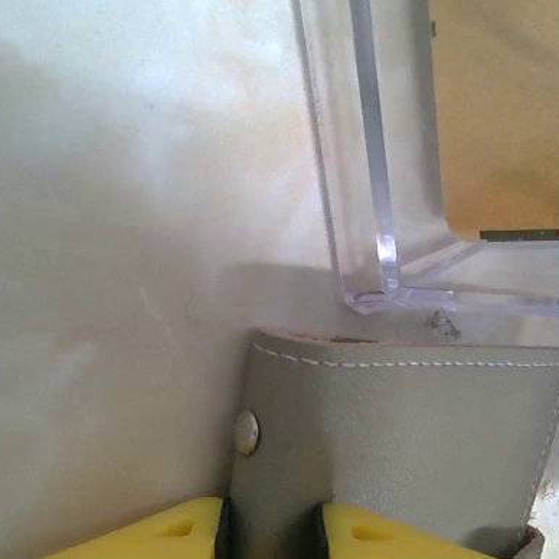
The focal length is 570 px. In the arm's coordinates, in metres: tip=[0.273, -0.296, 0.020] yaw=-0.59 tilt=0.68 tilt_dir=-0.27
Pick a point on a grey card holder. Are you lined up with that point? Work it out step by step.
Grey card holder: pixel (422, 441)
Where the gripper would land if lowered vertically: (273, 530)
Gap right in the picture ≈ 0.023 m
Gap up in the picture ≈ 0.014 m
Picture right, in the arm's axes = (cos(yaw), sin(yaw)) = (cos(-0.59), sin(-0.59)) = (0.831, -0.556)
Picture up, in the arm's axes = (-sin(yaw), cos(yaw)) = (0.556, 0.831)
Move = gap right * picture right + gap up * picture up = 0.023 * (0.831, -0.556) + 0.014 * (0.556, 0.831) = (0.027, -0.001) m
New position = tip + move = (0.273, -0.296) + (0.027, -0.001) = (0.300, -0.297) m
Length of the move = sqrt(0.027^2 + (-0.001)^2) = 0.027 m
Lined up (within 0.02 m)? 0.027 >= 0.02, so no
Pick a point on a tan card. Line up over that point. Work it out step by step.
Tan card: pixel (538, 103)
Where the gripper would land if lowered vertically: (273, 530)
Gap right in the picture ≈ 0.040 m
Gap up in the picture ≈ 0.068 m
Picture right, in the arm's axes = (cos(yaw), sin(yaw)) = (cos(-0.59), sin(-0.59)) = (0.831, -0.556)
Picture up, in the arm's axes = (-sin(yaw), cos(yaw)) = (0.556, 0.831)
Move = gap right * picture right + gap up * picture up = 0.040 * (0.831, -0.556) + 0.068 * (0.556, 0.831) = (0.071, 0.034) m
New position = tip + move = (0.273, -0.296) + (0.071, 0.034) = (0.344, -0.262) m
Length of the move = sqrt(0.071^2 + 0.034^2) = 0.079 m
Lined up before moving (within 0.02 m)? 0.079 >= 0.02, so no
